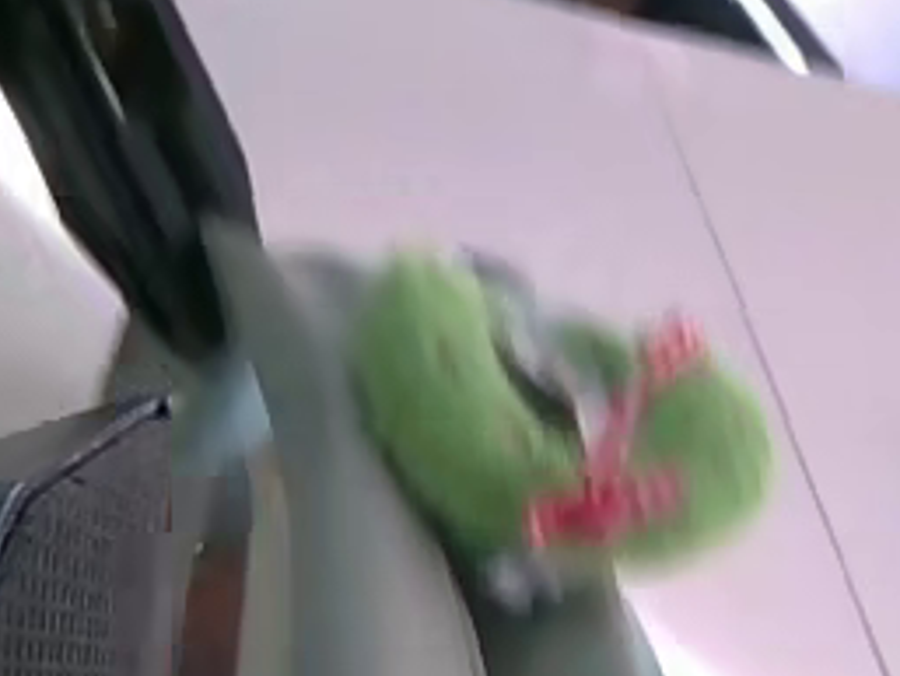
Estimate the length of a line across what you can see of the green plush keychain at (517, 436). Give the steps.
Actual span ≈ 6.0 cm
Edge pixels: (357, 387), (755, 510)
Span in pixels = √((755 - 357)² + (510 - 387)²) = 417 px
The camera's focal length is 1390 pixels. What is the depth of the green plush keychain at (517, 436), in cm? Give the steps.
Distance = focal length · actual span / span in pixels = 1390 · 6.0 / 417 = 20.0 cm
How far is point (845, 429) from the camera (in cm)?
53.2
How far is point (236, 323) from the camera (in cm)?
22.2
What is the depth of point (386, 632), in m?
0.174
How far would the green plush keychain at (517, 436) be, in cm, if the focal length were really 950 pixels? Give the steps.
Distance = focal length · actual span / span in pixels = 950 · 6.0 / 417 = 13.7 cm
